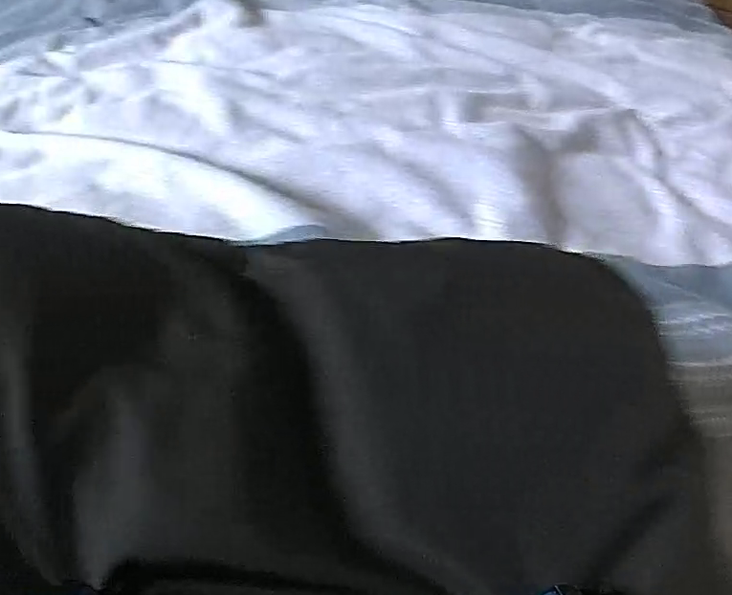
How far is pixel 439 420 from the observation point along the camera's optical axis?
0.11 m

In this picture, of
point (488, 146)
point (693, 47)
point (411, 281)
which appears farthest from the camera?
point (693, 47)

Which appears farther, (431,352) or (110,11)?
(110,11)

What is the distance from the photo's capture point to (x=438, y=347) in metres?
0.12

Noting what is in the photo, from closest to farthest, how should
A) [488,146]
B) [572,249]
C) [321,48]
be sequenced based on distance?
[572,249] → [488,146] → [321,48]

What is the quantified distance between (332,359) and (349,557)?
1.56 inches

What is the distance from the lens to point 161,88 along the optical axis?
0.39 meters

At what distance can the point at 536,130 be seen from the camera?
14.07 inches

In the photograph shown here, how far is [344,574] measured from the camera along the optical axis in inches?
3.99

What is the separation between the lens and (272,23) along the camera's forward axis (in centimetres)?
44.7

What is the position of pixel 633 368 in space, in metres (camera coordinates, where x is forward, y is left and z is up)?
(0.127, -0.062, -0.014)

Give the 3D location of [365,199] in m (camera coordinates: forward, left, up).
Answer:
(0.304, 0.000, 0.051)

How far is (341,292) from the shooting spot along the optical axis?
0.421ft

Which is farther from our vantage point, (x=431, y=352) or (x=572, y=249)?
(x=572, y=249)

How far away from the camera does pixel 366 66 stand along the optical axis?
0.40m

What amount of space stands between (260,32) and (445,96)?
16.7 centimetres

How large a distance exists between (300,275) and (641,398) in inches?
3.21

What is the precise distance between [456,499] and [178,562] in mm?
54

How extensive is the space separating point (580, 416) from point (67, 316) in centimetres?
11.0

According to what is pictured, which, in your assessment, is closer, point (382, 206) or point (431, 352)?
point (431, 352)

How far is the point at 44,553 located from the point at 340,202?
235 millimetres

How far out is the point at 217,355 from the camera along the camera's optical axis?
11.6cm

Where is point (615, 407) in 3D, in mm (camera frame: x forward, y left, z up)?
(120, -55, -22)
